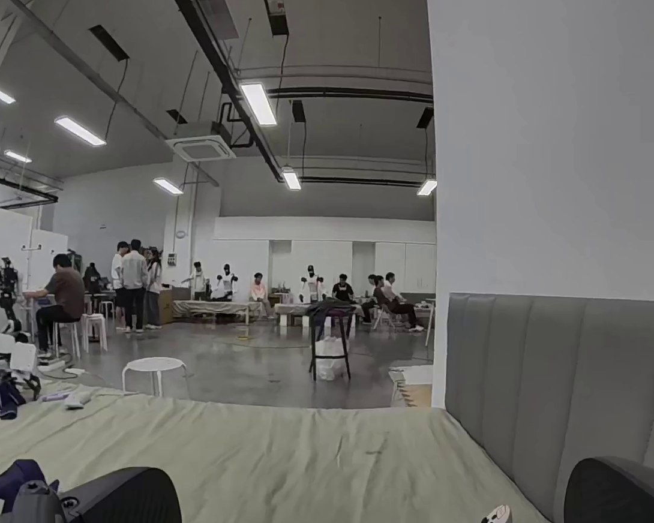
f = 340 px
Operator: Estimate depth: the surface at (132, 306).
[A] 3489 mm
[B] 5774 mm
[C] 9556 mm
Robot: B
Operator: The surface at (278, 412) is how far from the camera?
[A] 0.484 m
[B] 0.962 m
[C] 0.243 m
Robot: B
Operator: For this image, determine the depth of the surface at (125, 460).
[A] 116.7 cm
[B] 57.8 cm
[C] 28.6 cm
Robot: B
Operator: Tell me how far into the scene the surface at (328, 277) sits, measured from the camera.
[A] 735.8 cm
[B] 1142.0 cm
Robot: A
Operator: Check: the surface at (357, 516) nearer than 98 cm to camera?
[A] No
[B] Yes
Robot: B
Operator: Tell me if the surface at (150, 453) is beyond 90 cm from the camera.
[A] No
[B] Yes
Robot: A
